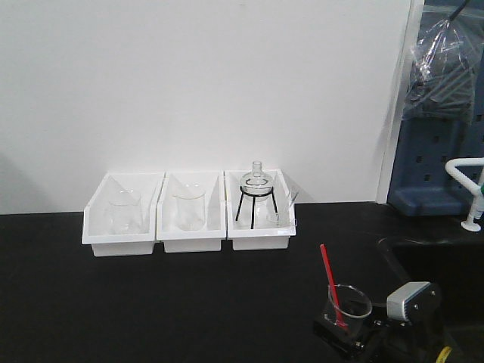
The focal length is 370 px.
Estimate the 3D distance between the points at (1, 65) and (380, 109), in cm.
93.6
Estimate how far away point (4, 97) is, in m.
0.89
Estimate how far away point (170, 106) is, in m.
0.94
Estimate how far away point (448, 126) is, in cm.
98.1
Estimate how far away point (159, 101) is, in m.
0.93
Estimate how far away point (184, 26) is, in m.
0.86
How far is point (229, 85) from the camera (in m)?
0.93
